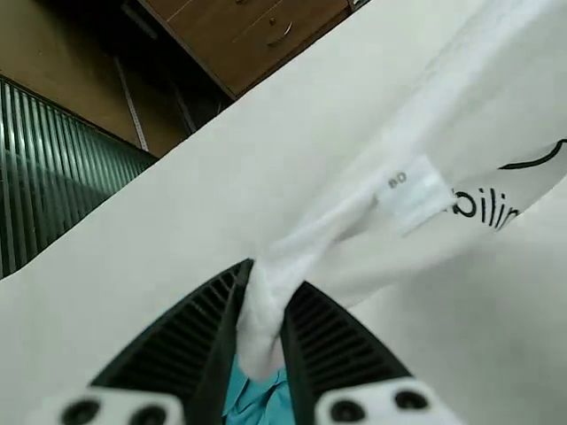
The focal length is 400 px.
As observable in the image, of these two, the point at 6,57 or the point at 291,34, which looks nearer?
the point at 6,57

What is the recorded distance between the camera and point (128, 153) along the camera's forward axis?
4.893ft

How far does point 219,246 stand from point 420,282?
8.42 inches

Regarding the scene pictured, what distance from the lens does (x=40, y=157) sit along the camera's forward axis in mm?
1073

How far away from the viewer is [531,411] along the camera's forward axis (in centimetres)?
28.4

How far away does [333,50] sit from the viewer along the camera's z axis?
0.46 meters

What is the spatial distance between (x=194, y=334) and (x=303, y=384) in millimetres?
29

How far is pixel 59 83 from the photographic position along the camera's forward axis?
134.4 cm

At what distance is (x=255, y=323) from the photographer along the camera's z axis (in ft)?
0.38

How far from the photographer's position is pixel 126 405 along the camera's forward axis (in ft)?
0.23

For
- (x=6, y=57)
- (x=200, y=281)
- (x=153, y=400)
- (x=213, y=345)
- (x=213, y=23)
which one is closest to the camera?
(x=153, y=400)

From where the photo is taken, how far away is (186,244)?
0.46 meters

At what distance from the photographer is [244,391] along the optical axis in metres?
0.34

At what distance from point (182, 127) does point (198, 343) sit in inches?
84.05

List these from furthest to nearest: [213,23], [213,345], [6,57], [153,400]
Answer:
[213,23] > [6,57] > [213,345] > [153,400]

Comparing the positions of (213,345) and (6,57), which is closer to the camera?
(213,345)

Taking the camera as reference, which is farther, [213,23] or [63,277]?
[213,23]

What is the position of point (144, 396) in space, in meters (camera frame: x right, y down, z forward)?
(-0.025, 0.033, 0.073)

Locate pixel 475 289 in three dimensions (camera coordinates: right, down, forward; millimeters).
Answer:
(153, 62, 323)

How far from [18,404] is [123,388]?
0.56 metres

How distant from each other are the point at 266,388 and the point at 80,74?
151.4cm

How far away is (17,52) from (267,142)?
117.0cm

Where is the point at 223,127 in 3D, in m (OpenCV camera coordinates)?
(-0.075, -0.104, 0.496)
